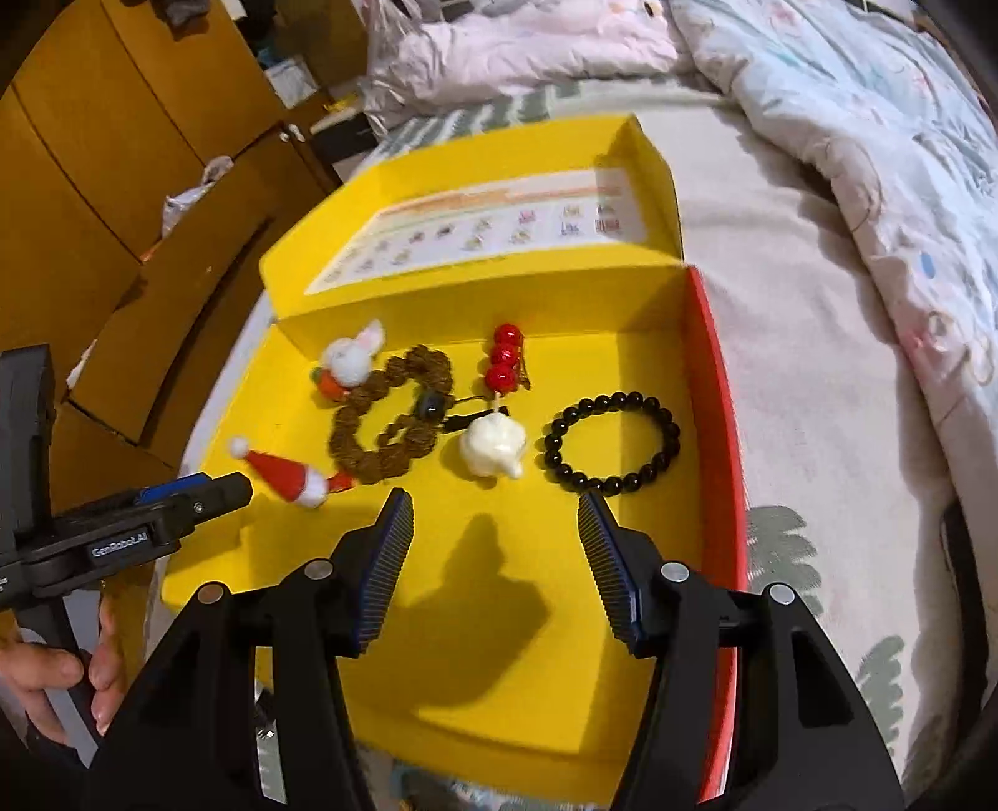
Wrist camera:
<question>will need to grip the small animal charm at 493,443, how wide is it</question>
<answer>3 cm</answer>
